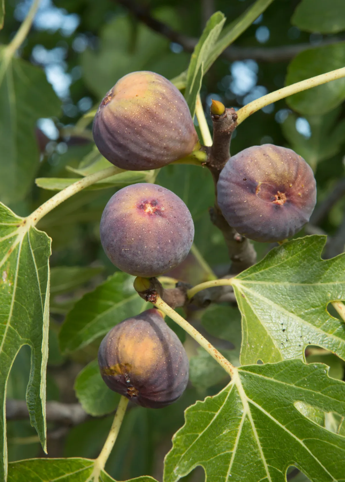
(1) Can you tell how far the tree twig at (216,166) is from the camera? Report lengths in centimeters. Digits only.
Solution: 38.4
(2) Can you tell how far the fig at (144,123) is from the camera? Report lengths in centimeters. Digits only.
Solution: 35.4
(3) Can you tell how far the spot at pixel (270,204) is from the camera? Report lengths in centimeters. Digits only.
Solution: 36.2
(4) Can you tell how far the spot at pixel (259,174) is from the camera? Report lengths in centimeters. Digits only.
Solution: 36.0
(5) Can you tell how far the spot at pixel (161,335) is from the camera? Report lengths in centimeters. Digits only.
Solution: 37.6
